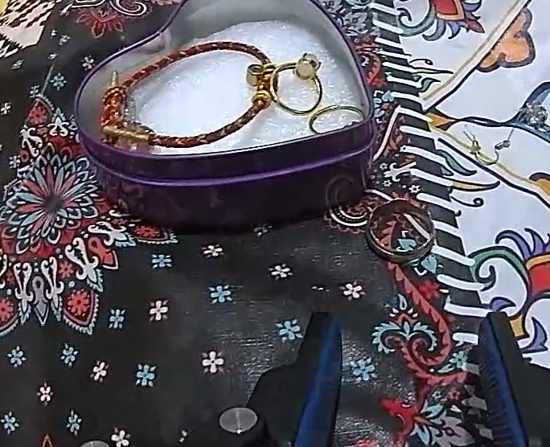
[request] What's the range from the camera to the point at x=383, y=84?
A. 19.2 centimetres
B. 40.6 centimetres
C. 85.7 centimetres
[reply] A.
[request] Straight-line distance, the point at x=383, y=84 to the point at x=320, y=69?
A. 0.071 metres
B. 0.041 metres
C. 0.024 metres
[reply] B.
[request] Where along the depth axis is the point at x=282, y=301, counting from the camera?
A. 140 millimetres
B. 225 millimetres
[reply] A.
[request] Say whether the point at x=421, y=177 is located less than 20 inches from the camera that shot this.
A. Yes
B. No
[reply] A.
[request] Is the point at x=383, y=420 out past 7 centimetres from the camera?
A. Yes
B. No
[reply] A.
